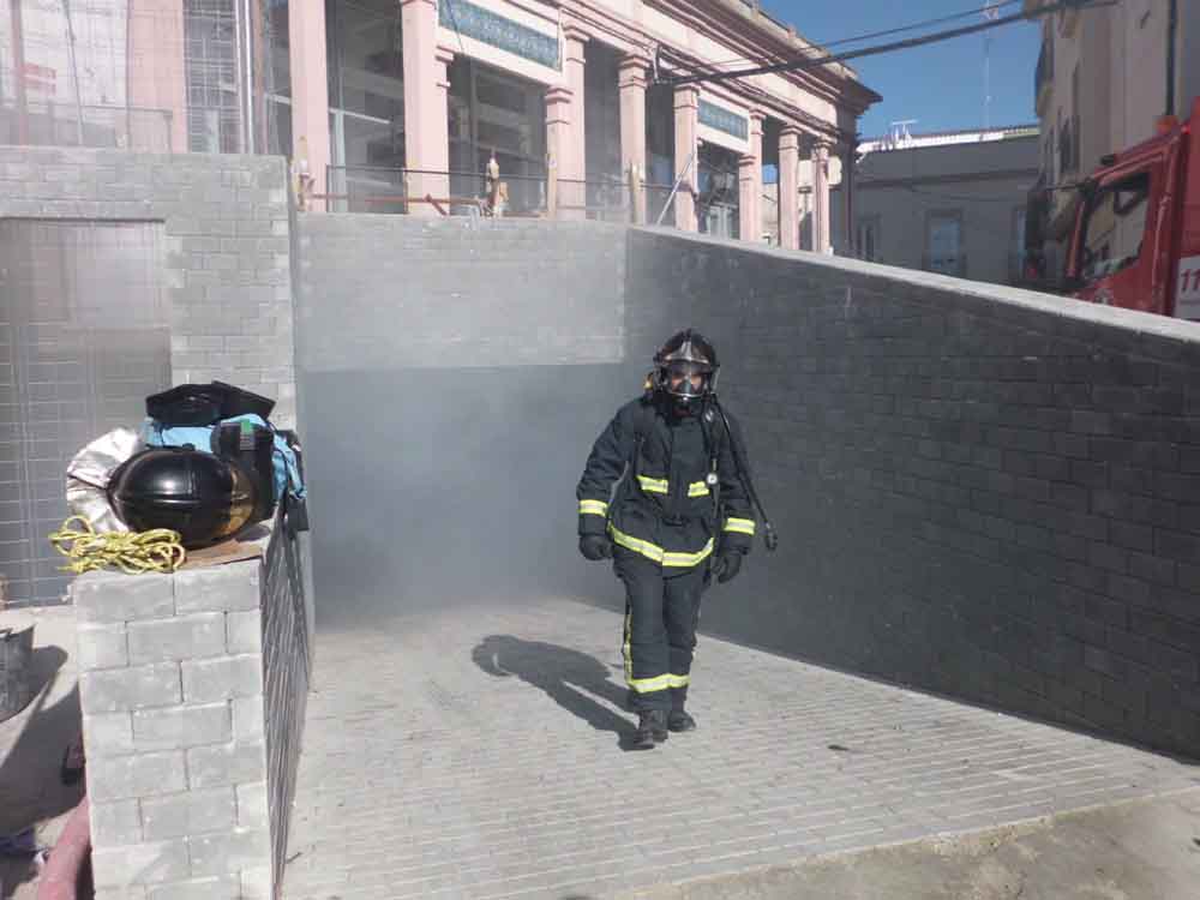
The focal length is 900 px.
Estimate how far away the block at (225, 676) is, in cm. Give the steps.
Opposite edges: (181, 684), (261, 674)
True size ~ 18.6 cm
Size in pixels = sqrt((261 - 181)**2 + (684 - 674)**2) = 81 px
Depth = focal length * true size / size in pixels = 900 * 18.6 / 81 = 206.7 cm
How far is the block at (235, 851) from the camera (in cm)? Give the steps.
Opposite edges: (192, 851), (269, 851)
True size ~ 17.9 cm
Size in pixels = 269 - 192 = 77 px
Depth = focal length * true size / size in pixels = 900 * 17.9 / 77 = 209.2 cm
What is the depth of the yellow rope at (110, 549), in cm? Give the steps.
Opposite edges: (53, 546), (183, 546)
True size ~ 29.1 cm
Size in pixels = 183 - 53 = 130 px
Depth = focal length * true size / size in pixels = 900 * 29.1 / 130 = 201.5 cm
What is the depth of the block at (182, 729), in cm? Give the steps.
Opposite edges: (132, 731), (232, 722)
True size ~ 22.7 cm
Size in pixels = sqrt((232 - 132)**2 + (731 - 722)**2) = 100 px
Depth = focal length * true size / size in pixels = 900 * 22.7 / 100 = 204.3 cm
